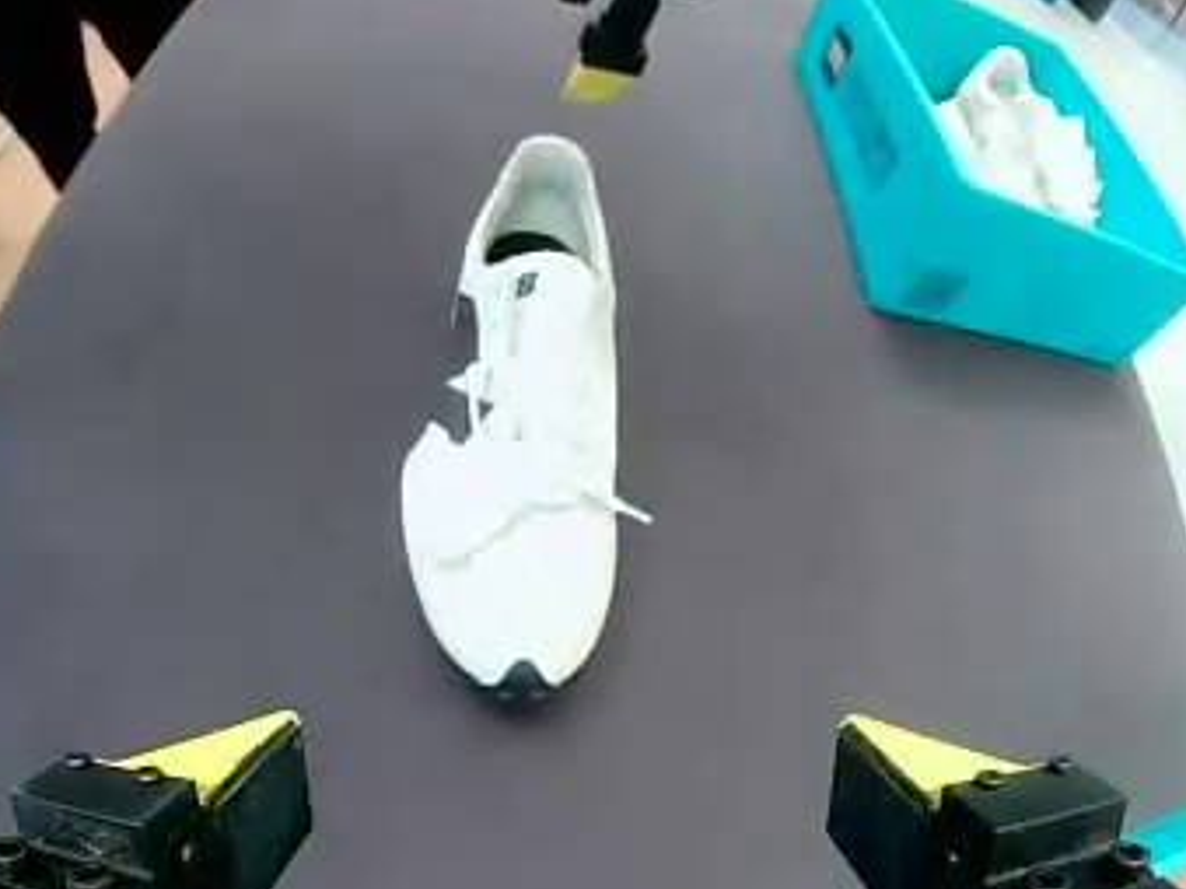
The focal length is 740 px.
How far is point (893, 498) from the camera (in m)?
0.45
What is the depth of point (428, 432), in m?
0.38
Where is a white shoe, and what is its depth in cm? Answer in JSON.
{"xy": [509, 502], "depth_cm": 33.0}
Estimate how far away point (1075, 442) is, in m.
0.51
